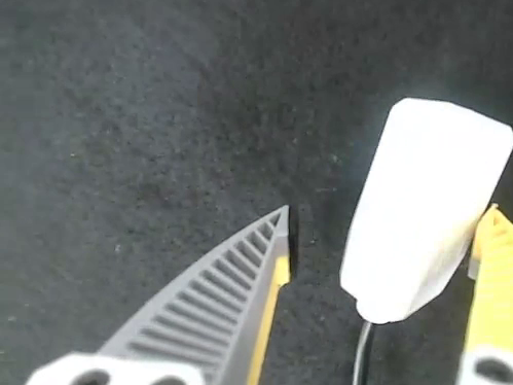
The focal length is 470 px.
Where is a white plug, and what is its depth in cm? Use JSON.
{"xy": [427, 206], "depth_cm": 11.1}
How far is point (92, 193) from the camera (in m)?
0.133
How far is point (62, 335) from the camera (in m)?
0.145
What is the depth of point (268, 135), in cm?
12.5
